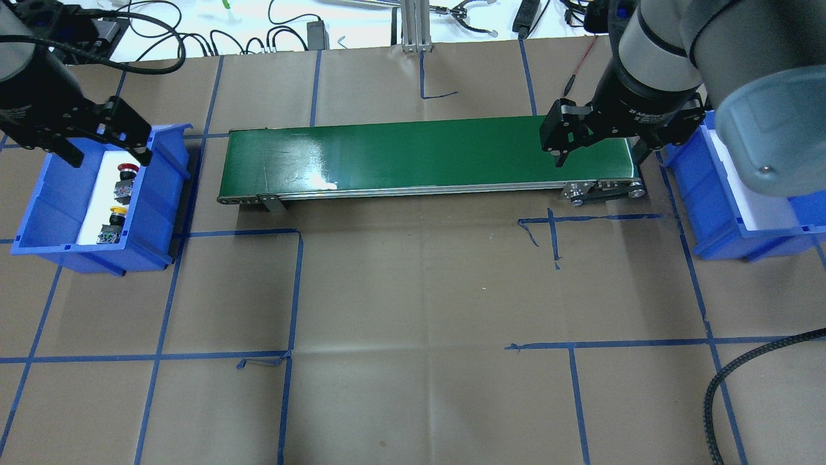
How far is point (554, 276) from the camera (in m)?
0.830
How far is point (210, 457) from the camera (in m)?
0.738
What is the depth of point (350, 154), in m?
0.880
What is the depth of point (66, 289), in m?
0.869
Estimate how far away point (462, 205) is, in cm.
90.1
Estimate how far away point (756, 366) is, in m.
0.746
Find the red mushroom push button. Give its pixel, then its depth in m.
(128, 172), 0.900 m
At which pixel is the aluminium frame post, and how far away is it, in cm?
(415, 14), 97.4 cm
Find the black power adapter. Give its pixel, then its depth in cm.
(318, 39), 120.0 cm
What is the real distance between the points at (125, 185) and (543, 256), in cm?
82.2
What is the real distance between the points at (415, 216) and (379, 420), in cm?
38.0
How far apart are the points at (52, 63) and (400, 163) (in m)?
0.538
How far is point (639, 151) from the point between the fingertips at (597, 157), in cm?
4.6
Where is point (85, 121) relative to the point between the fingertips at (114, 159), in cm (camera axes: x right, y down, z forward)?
2.6, -2.8, -8.6
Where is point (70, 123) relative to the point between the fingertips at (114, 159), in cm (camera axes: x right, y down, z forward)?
1.3, -2.5, -9.0
